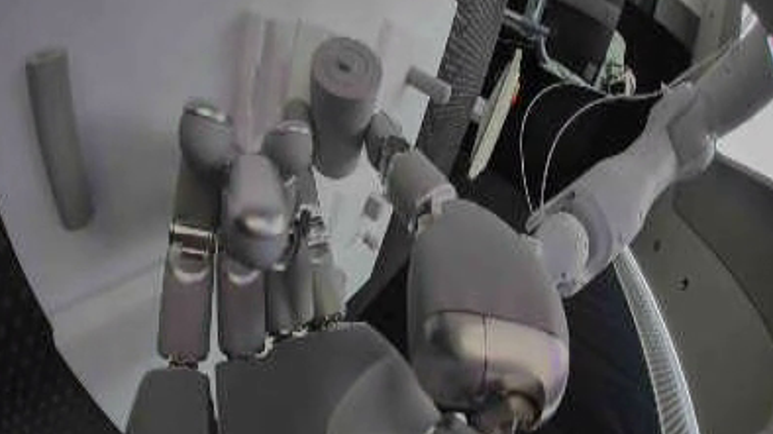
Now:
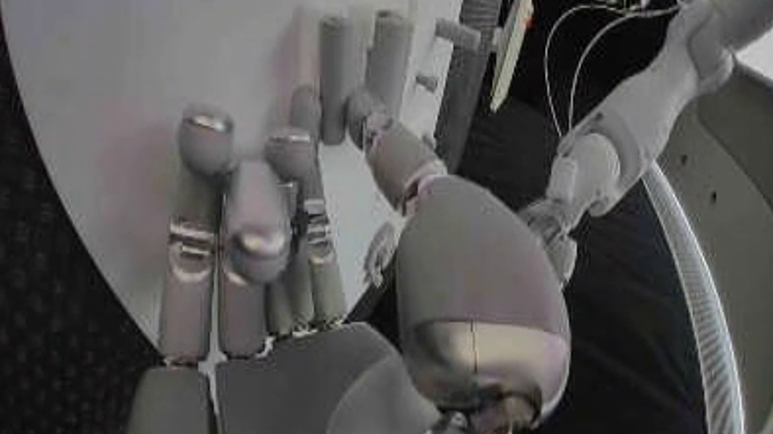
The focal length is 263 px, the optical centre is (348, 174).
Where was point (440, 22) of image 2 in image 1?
[412, 70]
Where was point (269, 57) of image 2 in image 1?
[209, 58]
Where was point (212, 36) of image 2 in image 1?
[150, 20]
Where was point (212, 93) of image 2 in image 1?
[143, 78]
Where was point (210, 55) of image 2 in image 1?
[145, 39]
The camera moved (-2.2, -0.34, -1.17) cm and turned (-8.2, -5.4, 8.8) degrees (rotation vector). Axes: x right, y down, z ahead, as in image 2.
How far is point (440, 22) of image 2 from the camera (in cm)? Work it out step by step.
Same point in image 1: (412, 70)
Lens distortion: too large to triangulate
Estimated depth ≈ 23.4 cm
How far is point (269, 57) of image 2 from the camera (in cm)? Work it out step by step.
Same point in image 1: (209, 58)
Lens distortion: too large to triangulate
Estimated depth ≈ 11.2 cm
